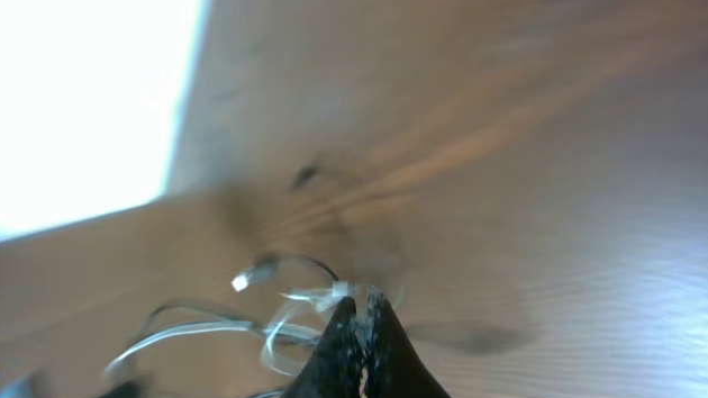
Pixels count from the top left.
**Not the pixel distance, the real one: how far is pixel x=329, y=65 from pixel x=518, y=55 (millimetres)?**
172

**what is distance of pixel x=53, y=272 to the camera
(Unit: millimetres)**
885

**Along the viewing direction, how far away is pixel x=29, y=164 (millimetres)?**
662

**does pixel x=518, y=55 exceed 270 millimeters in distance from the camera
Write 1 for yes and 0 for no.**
0

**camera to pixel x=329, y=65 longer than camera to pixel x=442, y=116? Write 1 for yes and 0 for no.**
1

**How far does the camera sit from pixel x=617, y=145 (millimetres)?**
168

